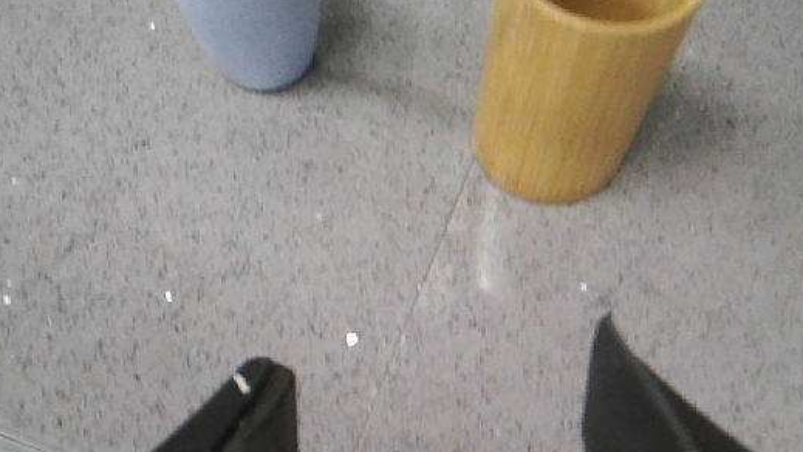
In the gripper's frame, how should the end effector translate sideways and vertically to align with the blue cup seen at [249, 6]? 83 millimeters to the left, 30 millimeters up
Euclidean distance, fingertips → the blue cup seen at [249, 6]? 273 millimeters
